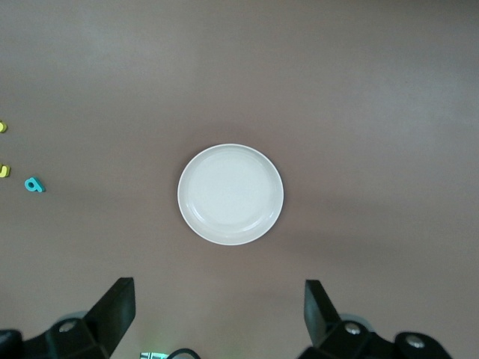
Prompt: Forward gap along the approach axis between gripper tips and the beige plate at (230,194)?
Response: 0.400 metres.

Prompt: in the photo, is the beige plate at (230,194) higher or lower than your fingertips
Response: Higher.

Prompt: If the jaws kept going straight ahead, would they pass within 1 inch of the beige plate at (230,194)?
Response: Yes.

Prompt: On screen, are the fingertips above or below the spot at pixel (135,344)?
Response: Above.

